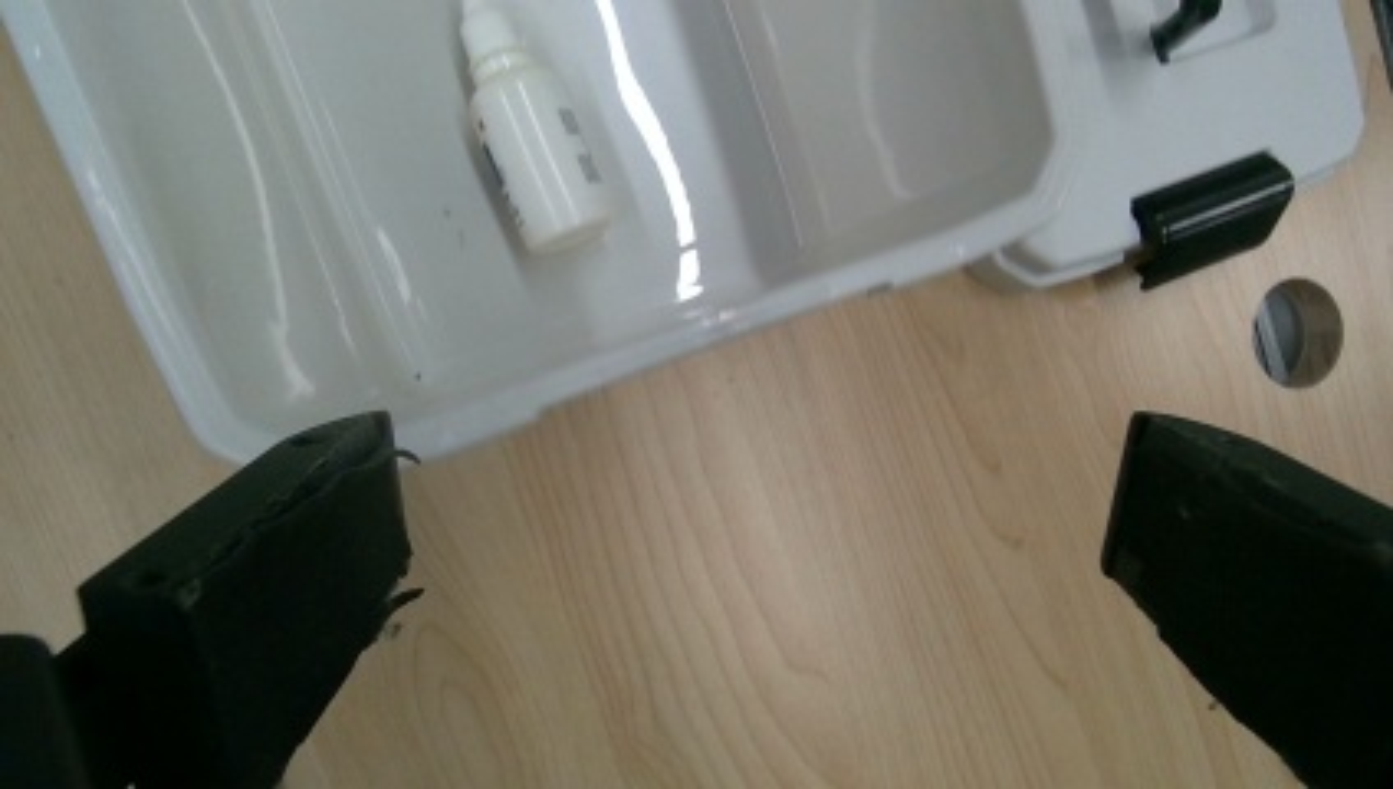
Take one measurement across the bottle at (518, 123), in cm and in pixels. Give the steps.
Actual size ~ 3.1 cm
Endpoints: (481, 140), (562, 104)
Size in pixels = sqrt((562 - 481)**2 + (140 - 104)**2) = 89 px
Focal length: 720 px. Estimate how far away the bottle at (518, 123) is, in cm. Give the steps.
Depth = focal length * actual size / size in pixels = 720 * 3.1 / 89 = 25.1 cm
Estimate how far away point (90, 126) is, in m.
0.109
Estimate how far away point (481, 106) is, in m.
0.242
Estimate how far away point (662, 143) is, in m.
0.256
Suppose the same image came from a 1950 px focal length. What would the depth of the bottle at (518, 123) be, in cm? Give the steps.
Depth = focal length * actual size / size in pixels = 1950 * 3.1 / 89 = 67.9 cm
